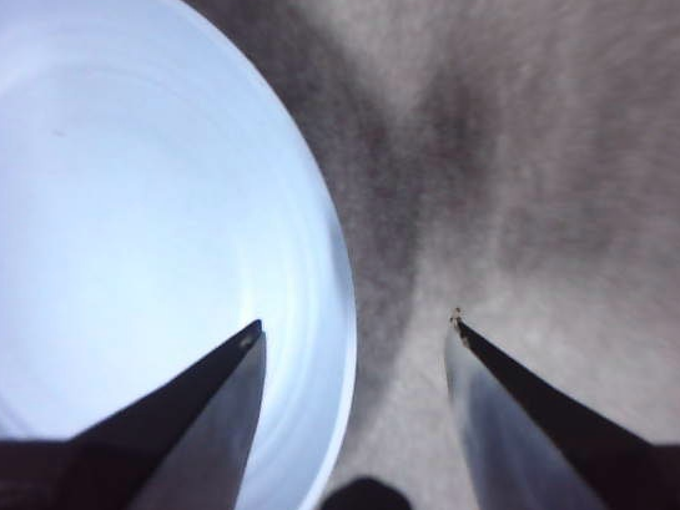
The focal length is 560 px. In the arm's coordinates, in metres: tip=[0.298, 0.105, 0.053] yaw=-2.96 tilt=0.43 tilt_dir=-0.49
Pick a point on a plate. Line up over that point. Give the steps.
Plate: at (142, 210)
Going straight down, the gripper lands at: (414, 309)
Gap right in the image ≈ -0.092 m
Gap up in the image ≈ 0.027 m
Image right, in the arm's axes = (cos(yaw), sin(yaw)) = (cos(-2.96), sin(-2.96)) = (-0.984, -0.181)
Image up, in the arm's axes = (-sin(yaw), cos(yaw)) = (0.181, -0.984)
Move = gap right × image right + gap up × image up = -0.092 × (-0.984, -0.181) + 0.027 × (0.181, -0.984) = (0.095, -0.010) m
Target = tip + move = (0.298, 0.105) + (0.095, -0.010) = (0.393, 0.095) m
Length of the move = √(0.095² + (-0.010)²) = 0.096 m
Already lined up (within 0.02 m)? 0.096 ≥ 0.02, so no
